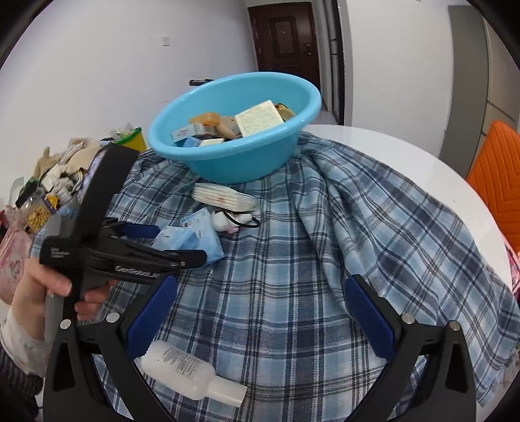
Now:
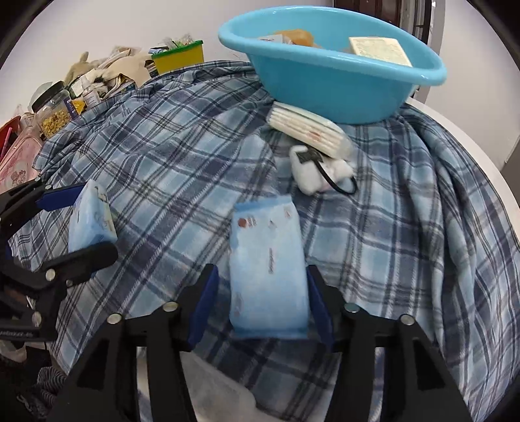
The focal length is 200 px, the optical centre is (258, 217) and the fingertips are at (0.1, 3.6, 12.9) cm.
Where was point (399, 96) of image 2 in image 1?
[285, 148]
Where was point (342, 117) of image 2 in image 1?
[250, 176]
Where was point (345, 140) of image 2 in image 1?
[243, 197]
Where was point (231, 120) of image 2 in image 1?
[172, 205]
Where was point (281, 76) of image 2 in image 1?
[198, 166]
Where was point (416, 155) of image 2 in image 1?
[307, 185]
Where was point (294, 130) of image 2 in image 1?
[209, 199]
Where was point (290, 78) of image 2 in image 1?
[204, 166]
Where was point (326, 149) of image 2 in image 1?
[229, 206]
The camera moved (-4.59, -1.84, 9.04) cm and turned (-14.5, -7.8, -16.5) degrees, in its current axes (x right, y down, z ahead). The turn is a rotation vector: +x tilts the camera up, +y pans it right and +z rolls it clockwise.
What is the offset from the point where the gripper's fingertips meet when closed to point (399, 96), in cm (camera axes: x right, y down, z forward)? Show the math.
In image 1: (285, 148)
Lens distortion: too large to triangulate
Depth by eye ≈ 15.0 cm
Right of the camera ≈ 15.6 cm
Down from the camera ≈ -13.5 cm
Offset = (right, down, depth) − fingertips = (15.6, -13.5, 15.0) − (0.1, 3.6, 12.9) = (15.5, -17.1, 2.1) cm
Between the fingers? no
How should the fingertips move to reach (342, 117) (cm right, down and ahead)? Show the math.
In image 1: (250, 176)
Lens distortion: too large to triangulate
Depth by eye ≈ 20.1 cm
Right of the camera ≈ 10.0 cm
Down from the camera ≈ -12.0 cm
Offset = (right, down, depth) − fingertips = (10.0, -12.0, 20.1) − (0.1, 3.6, 12.9) = (9.9, -15.6, 7.2) cm
Between the fingers? no
